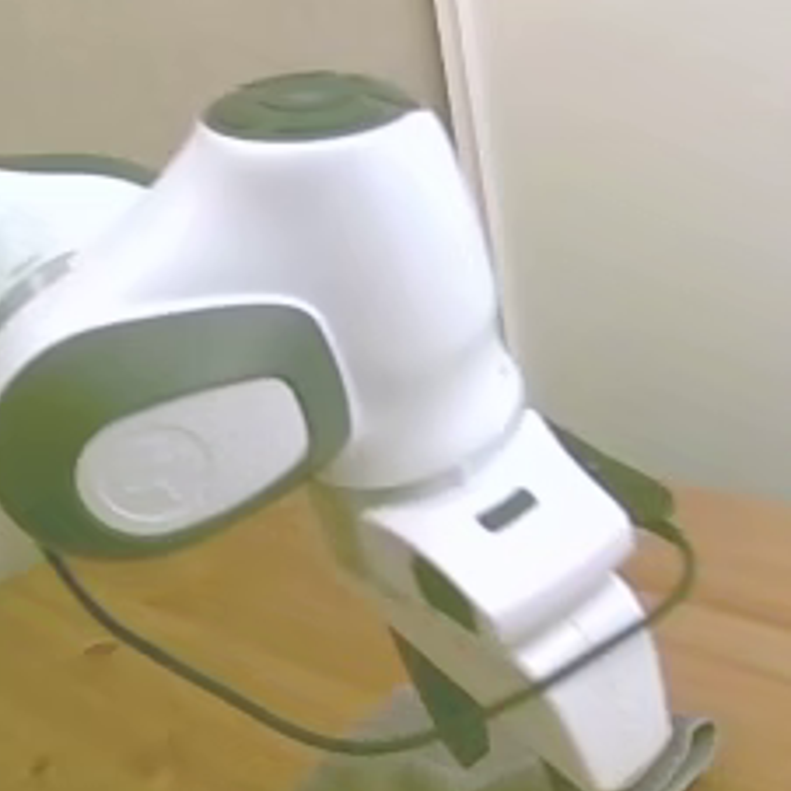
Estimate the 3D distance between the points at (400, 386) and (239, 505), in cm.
6.5
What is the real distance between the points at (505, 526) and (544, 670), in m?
0.049
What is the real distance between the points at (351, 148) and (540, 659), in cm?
18.3
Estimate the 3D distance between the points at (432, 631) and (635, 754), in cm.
10.5
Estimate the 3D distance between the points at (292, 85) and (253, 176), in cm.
5.0
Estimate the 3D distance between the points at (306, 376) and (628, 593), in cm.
14.2
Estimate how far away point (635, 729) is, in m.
0.486
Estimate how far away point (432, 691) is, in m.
0.615
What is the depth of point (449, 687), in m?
0.620
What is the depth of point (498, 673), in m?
0.514
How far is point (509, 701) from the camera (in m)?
0.519
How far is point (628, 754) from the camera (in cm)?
48.7
